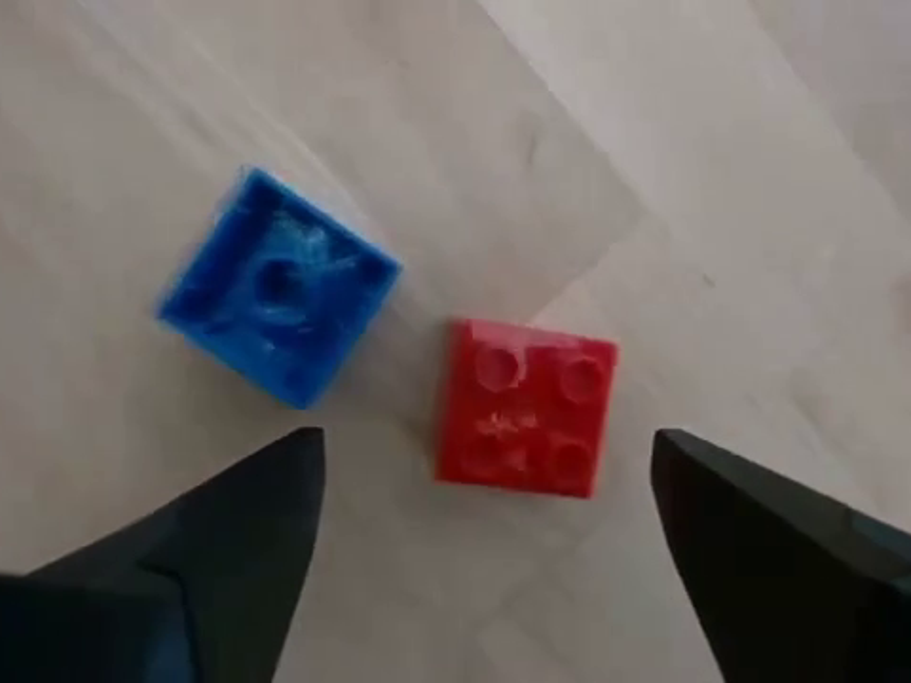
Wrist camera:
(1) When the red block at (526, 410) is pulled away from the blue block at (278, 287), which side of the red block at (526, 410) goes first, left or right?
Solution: Right
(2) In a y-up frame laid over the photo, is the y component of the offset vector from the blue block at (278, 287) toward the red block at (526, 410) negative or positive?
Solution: Negative
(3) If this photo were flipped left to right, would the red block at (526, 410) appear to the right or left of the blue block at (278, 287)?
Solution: Left
